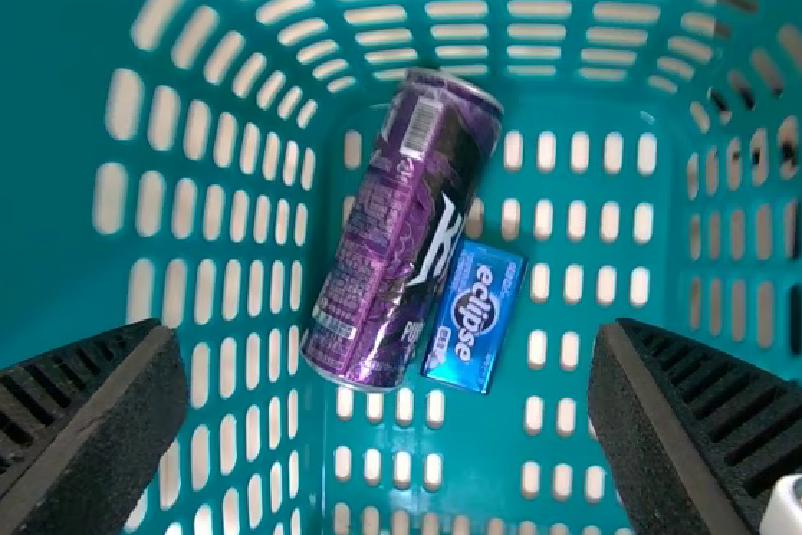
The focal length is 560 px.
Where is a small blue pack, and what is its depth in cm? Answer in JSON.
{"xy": [486, 273], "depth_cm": 29.2}
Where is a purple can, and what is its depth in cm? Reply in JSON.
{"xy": [437, 137], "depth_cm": 25.7}
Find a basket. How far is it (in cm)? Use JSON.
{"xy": [176, 107], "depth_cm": 19.7}
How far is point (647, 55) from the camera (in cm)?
25.0
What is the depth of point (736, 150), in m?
0.237
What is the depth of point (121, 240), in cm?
17.8
